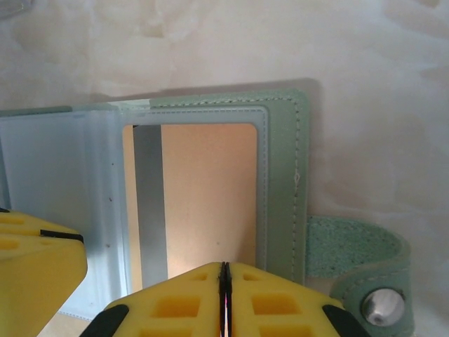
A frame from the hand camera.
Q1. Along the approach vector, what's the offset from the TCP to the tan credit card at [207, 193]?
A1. Around 0.020 m

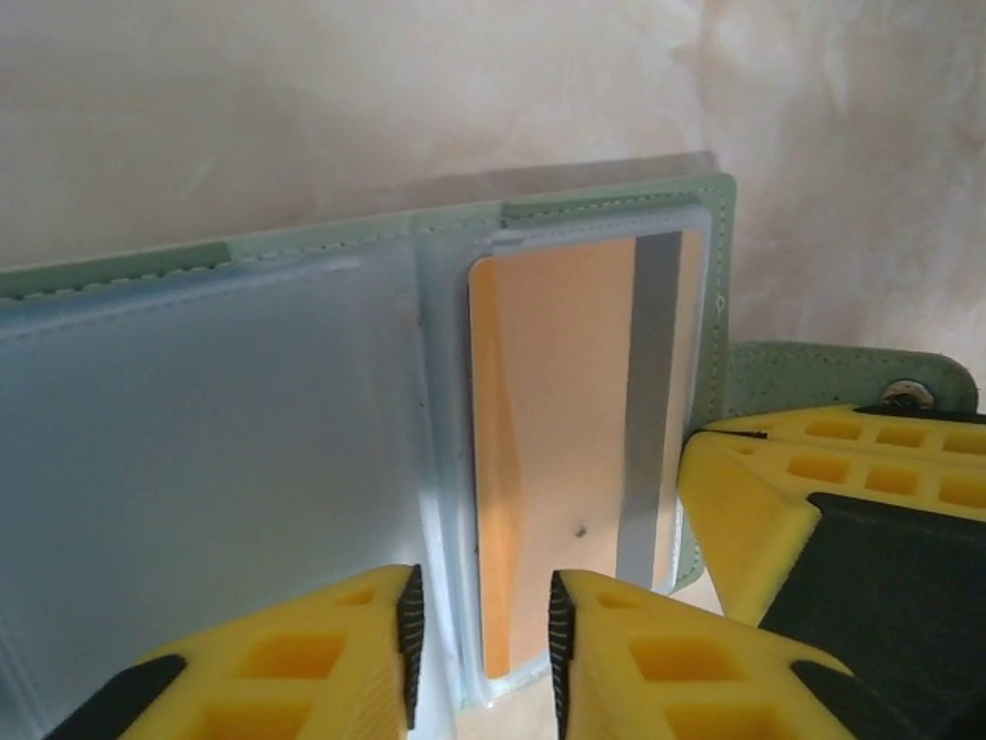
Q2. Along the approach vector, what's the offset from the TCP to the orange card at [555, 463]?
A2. Around 0.028 m

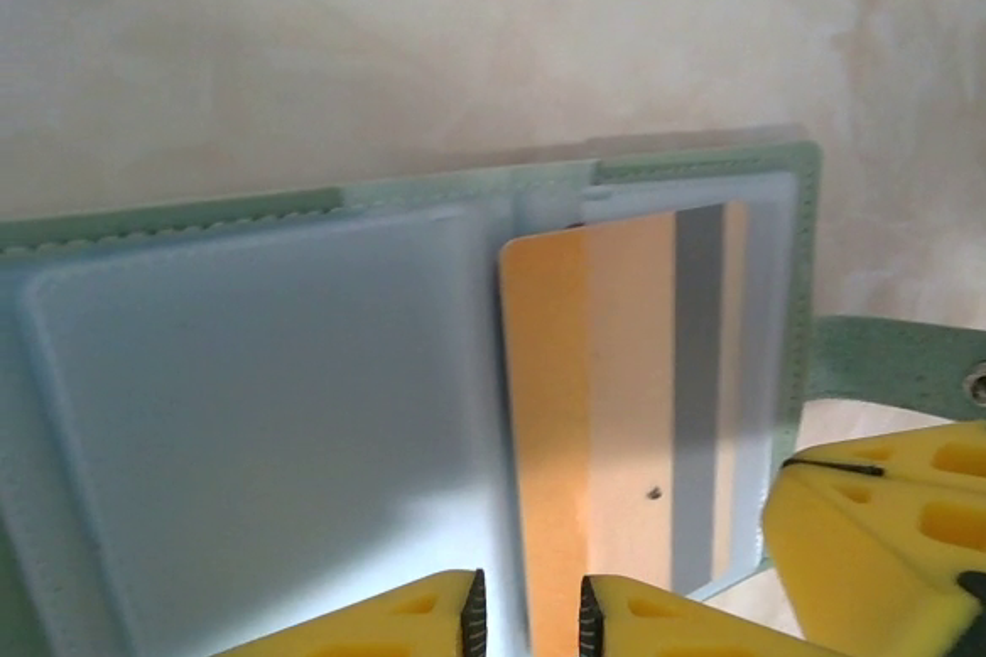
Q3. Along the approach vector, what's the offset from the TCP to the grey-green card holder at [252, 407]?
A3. Around 0.008 m

